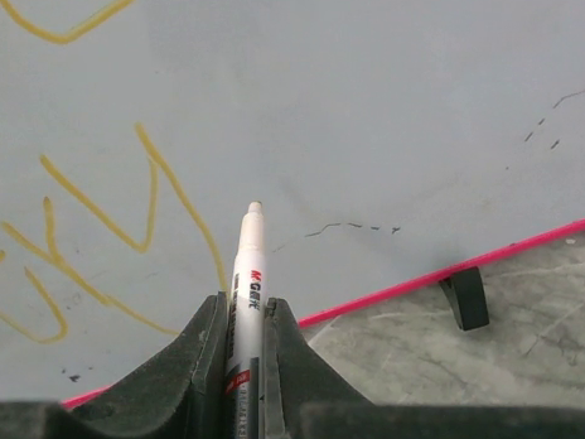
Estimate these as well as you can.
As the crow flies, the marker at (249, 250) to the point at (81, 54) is 3.8 inches.
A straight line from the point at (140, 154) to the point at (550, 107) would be 6.5 inches long.
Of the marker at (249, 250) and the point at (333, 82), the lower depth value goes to the marker at (249, 250).
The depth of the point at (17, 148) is 8.1 inches.
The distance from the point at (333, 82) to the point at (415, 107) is 1.4 inches.
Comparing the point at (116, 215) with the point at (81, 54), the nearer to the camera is the point at (81, 54).
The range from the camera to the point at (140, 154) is 8.5 inches.
